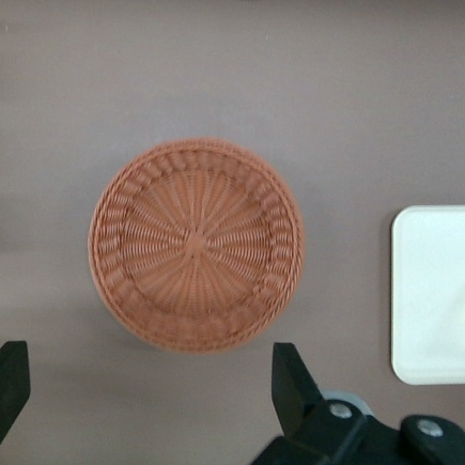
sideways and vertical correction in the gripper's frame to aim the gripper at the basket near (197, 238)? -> Right by 3.3 cm, then down by 5.5 cm
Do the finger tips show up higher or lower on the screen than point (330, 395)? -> Higher
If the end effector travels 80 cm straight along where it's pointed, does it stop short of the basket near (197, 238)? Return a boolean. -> False
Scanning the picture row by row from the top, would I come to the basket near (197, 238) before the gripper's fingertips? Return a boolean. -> True
